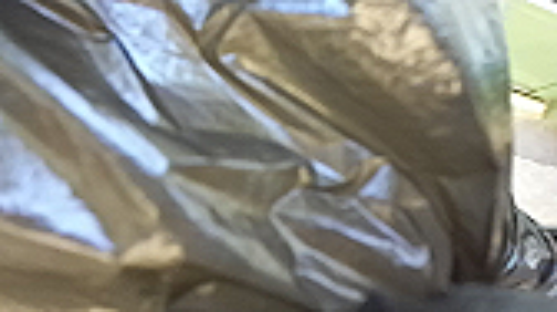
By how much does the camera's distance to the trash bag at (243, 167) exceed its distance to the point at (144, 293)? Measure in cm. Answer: Looks like 2.2 centimetres.
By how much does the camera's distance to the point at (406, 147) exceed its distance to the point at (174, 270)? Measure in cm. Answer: Looks like 2.9 centimetres.
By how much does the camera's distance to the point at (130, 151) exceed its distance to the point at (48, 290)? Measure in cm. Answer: Looks like 2.1 centimetres.
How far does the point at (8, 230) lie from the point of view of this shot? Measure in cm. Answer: Close to 10.5 centimetres.
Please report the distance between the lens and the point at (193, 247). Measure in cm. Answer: About 10.9 centimetres.
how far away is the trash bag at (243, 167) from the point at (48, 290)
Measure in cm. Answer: 7.9 centimetres or so.
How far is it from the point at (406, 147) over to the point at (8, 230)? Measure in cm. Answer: The distance is about 15.9 centimetres.
